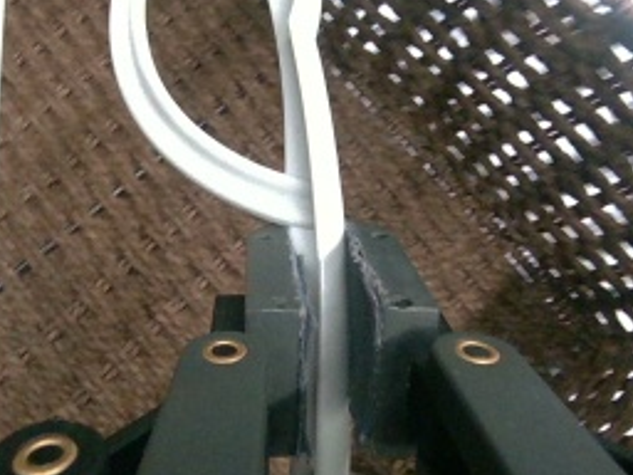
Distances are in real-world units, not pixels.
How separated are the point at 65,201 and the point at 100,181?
0.052 ft

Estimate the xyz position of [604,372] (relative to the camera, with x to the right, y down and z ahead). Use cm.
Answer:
(11.1, 5.2, 21.8)

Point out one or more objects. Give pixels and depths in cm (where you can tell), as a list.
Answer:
- hanger [297, 122]
- wall [565, 122]: 17.7 cm

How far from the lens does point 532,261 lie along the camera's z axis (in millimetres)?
231

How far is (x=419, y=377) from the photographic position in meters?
0.077

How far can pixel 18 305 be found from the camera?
0.198 metres

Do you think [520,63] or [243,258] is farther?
[243,258]

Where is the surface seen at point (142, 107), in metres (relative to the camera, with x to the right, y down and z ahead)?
(-0.034, -0.025, 0.102)

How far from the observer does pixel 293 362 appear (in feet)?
0.258

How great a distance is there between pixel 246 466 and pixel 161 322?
0.536 feet

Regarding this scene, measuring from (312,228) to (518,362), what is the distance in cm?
4.4

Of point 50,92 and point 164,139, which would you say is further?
point 50,92

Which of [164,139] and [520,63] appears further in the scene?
[520,63]

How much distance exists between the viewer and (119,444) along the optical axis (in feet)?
0.207

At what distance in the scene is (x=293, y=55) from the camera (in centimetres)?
11.2

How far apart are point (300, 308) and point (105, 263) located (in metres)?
0.153

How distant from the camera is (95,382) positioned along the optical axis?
19.7cm

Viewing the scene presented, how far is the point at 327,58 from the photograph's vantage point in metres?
0.249
